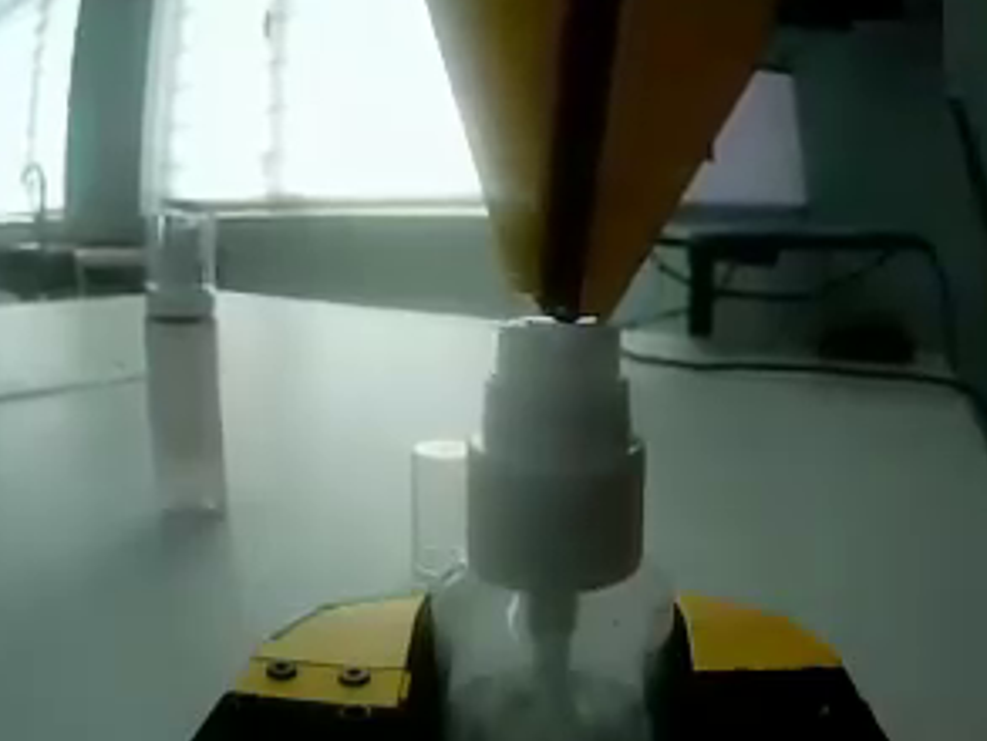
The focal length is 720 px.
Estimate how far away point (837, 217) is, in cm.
105.0
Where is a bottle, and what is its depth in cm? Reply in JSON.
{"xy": [554, 621], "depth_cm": 8.2}
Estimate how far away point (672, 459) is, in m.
0.360
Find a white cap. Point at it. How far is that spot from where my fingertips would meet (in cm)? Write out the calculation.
Where the fingertips would meet: at (495, 574), depth ≈ 12.4 cm
White cap: at (554, 456), depth ≈ 8.2 cm
Ahead = object depth − fingertip depth = 8.2 − 12.4 = -4.2 cm
Right of the fingertips ≈ 0.8 cm
Down from the fingertips ≈ -3.2 cm
Total distance = √(ahead² + right² + down²) = √((-4.2)² + 0.8² + (-3.2)²) = 5.3 cm
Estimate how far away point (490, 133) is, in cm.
8.7
